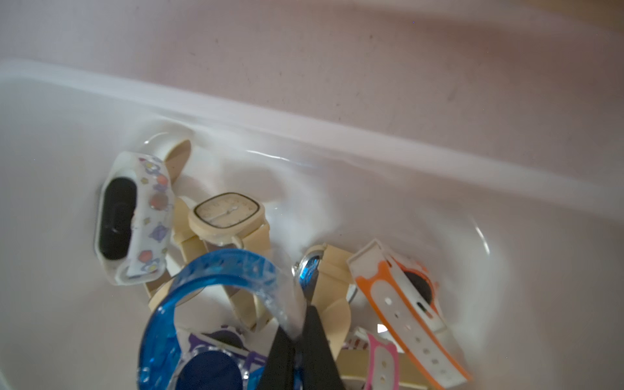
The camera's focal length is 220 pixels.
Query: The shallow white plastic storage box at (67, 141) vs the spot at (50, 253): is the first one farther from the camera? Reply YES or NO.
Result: NO
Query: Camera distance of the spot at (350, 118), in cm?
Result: Around 10.9 cm
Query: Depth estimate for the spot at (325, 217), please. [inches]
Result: Around 4.7 in
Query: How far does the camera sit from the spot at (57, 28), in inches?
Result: Around 5.2 in
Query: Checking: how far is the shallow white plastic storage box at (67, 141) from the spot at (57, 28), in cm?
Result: Around 6.3 cm
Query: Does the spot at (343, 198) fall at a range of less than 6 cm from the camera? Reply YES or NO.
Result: NO
